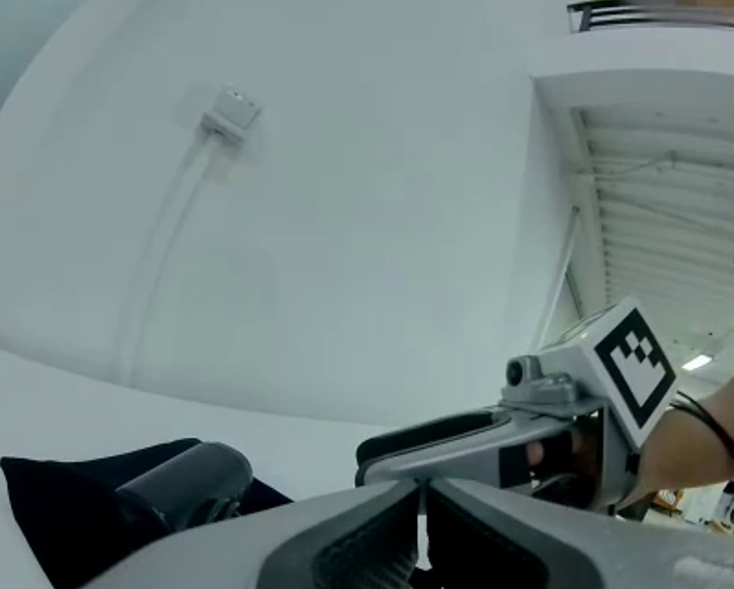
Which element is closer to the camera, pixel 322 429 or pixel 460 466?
pixel 460 466

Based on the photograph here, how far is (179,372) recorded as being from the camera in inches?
19.38

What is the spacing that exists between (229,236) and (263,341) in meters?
0.223

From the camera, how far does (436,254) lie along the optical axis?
0.894m

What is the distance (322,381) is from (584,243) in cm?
260.7

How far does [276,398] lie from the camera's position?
621 millimetres

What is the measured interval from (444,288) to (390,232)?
12.01 inches

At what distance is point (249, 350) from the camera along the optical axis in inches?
22.72

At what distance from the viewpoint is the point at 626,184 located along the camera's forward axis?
1.470 metres

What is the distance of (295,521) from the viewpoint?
0.069m

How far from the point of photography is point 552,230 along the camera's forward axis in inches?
61.16

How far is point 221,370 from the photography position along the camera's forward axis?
544mm

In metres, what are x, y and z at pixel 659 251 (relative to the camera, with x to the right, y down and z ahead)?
(2.601, -0.531, 1.695)

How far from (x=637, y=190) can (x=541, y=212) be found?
1.003m

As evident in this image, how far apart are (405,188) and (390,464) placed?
2.519ft

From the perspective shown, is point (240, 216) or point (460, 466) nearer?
point (460, 466)

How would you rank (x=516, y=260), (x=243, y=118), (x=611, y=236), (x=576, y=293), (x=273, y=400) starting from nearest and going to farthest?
(x=243, y=118) < (x=273, y=400) < (x=516, y=260) < (x=611, y=236) < (x=576, y=293)

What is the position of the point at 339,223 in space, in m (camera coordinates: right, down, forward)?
(-0.067, -0.167, 0.670)

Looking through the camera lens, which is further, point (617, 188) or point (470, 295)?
point (617, 188)

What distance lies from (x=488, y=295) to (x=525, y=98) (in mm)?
1011

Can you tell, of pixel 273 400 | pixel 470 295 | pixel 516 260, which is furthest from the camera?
pixel 516 260

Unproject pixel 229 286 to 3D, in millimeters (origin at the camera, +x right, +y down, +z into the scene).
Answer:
(-271, -21, 544)

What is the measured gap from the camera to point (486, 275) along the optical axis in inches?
43.61
